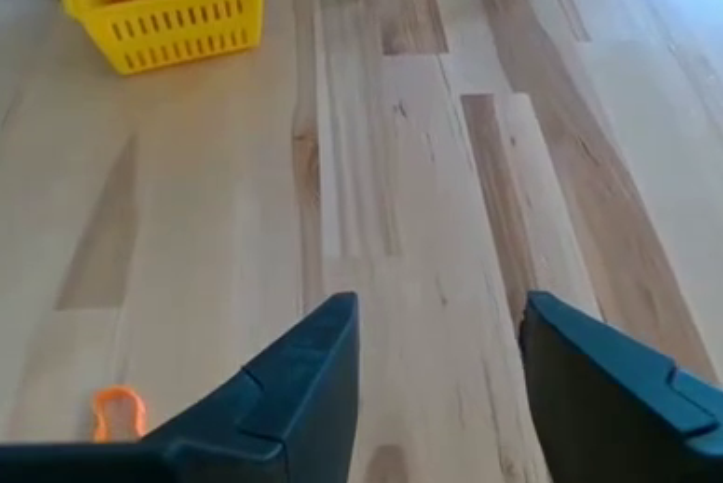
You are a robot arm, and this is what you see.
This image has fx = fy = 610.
up-down alignment to the yellow basket at column 166, row 28, tool frame: Up: 0.033 metres
the yellow basket at column 166, row 28 approach-axis distance ahead of gripper: 0.271 metres
the yellow basket at column 166, row 28 lateral offset from jaws: Left: 0.143 metres
